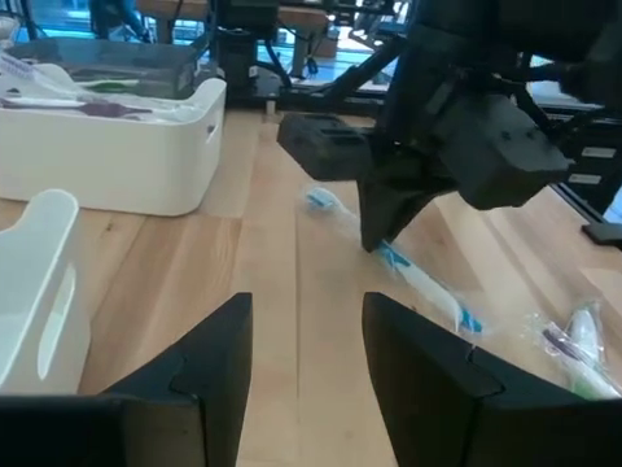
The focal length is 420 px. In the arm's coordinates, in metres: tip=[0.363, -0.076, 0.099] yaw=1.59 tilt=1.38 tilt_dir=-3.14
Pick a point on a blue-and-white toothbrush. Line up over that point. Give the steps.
Blue-and-white toothbrush: at (417, 275)
Where the gripper would land: below the picture
Gap right in the picture: about 0.098 m
Gap up in the picture: about 0.162 m
Picture right, in the arm's axes = (cos(yaw), sin(yaw)) = (cos(1.59), sin(1.59)) = (-0.019, 1.000)
Picture up, in the arm's axes = (-sin(yaw), cos(yaw)) = (-1.000, -0.019)
Move = gap right * picture right + gap up * picture up = 0.098 * (-0.019, 1.000) + 0.162 * (-1.000, -0.019) = (-0.164, 0.095) m
Goal = tip + move = (0.363, -0.076) + (-0.164, 0.095) = (0.199, 0.019) m
Length of the move = sqrt((-0.164)^2 + 0.095^2) = 0.190 m
Lined up before the move (within 0.02 m)? 0.190 >= 0.02, so no
